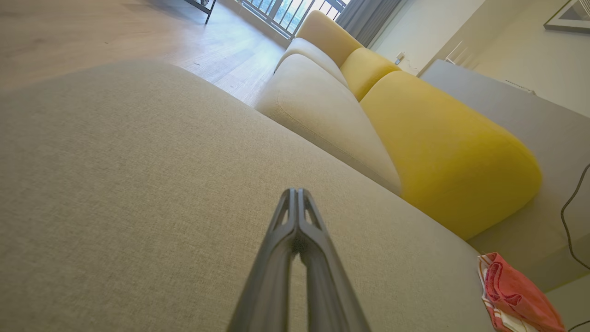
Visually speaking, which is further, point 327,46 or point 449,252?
point 327,46

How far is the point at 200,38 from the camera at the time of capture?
1.641m

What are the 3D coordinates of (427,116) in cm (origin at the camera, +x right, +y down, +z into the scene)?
(56.9, -25.5, 95.7)

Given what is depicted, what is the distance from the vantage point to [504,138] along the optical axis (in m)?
0.675

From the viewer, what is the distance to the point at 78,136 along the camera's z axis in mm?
195

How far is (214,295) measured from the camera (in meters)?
0.171

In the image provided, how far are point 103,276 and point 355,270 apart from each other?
24.0 cm

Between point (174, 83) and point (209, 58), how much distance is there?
1353 millimetres

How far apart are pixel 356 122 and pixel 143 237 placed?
917 millimetres

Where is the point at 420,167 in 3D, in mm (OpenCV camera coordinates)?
(470, -32, 840)

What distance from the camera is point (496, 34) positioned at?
1.557 m

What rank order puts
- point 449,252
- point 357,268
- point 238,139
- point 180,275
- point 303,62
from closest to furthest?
point 180,275
point 357,268
point 238,139
point 449,252
point 303,62

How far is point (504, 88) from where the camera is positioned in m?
1.050

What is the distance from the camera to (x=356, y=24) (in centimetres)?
322.6

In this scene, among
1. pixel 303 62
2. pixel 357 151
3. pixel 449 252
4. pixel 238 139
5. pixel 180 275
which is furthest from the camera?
pixel 303 62

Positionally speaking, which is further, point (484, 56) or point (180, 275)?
point (484, 56)

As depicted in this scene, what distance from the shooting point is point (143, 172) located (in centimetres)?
20.5

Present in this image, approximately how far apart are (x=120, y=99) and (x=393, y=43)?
2.965 meters

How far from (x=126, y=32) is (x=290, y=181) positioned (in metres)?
1.370

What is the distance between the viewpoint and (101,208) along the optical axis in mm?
166

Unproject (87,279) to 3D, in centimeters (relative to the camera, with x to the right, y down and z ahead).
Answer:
(-13.1, 6.5, 13.6)

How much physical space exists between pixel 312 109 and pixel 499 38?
1.771 m

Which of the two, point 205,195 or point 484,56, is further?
point 484,56
